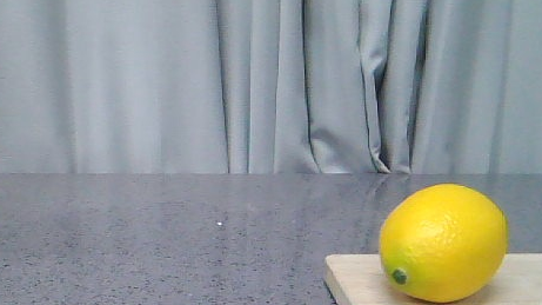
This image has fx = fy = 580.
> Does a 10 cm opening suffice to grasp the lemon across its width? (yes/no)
Yes
